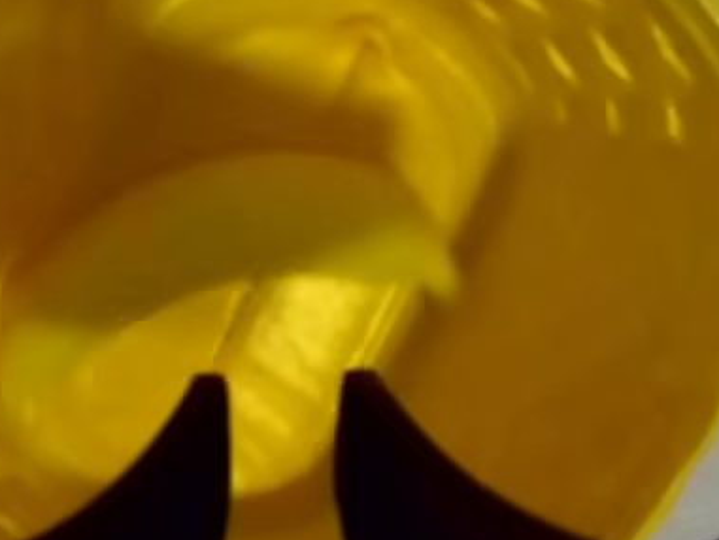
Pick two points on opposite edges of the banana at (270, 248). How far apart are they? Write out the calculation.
Real size ≈ 13.6 cm
Endpoints: (4, 343), (415, 197)
Size in pixels = sqrt((415 - 4)^2 + (343 - 197)^2) = 436 px
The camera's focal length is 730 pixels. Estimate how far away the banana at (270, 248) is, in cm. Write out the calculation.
Distance = focal length * real size / size in pixels = 730 * 13.6 / 436 = 22.8 cm
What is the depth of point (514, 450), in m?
0.187
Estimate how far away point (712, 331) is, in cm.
13.9
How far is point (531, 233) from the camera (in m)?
0.205
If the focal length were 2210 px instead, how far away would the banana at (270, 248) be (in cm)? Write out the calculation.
Distance = focal length * real size / size in pixels = 2210 * 13.6 / 436 = 68.9 cm
